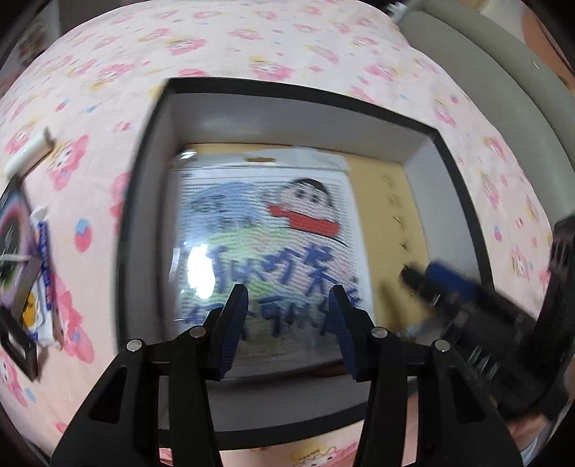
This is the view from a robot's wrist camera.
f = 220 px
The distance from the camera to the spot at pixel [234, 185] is 17.9 cm.
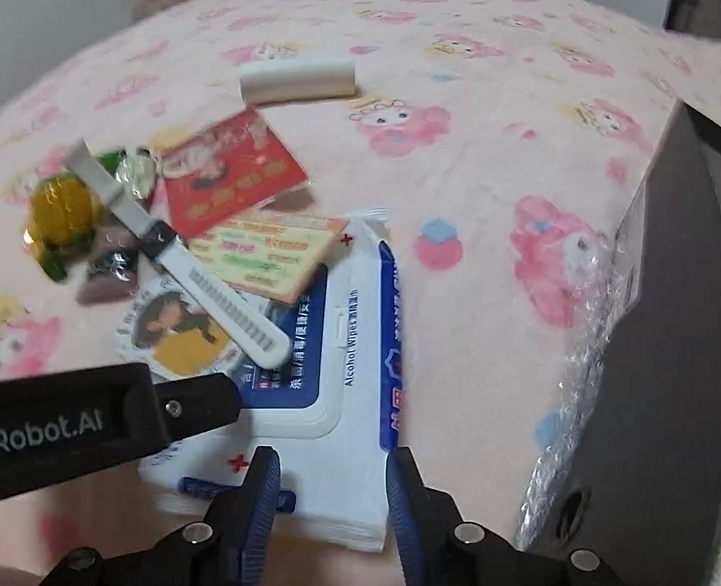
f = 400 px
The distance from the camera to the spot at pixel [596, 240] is 21.1 cm.
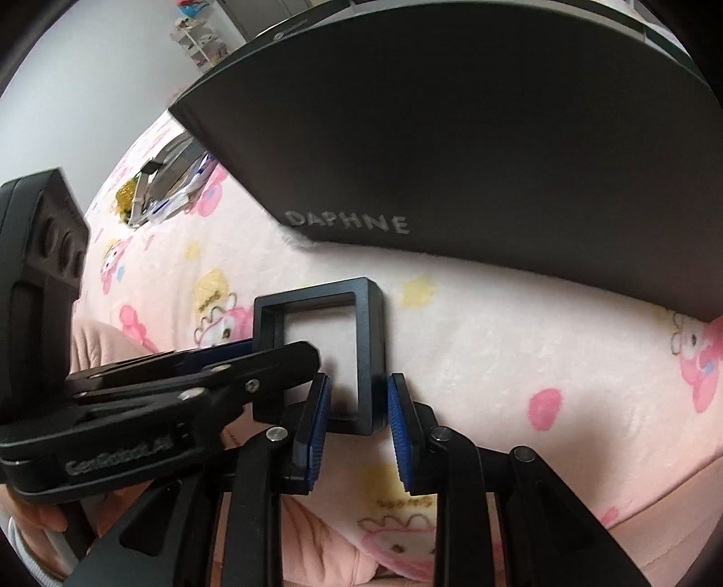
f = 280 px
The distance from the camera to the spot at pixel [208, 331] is 18.4 cm.
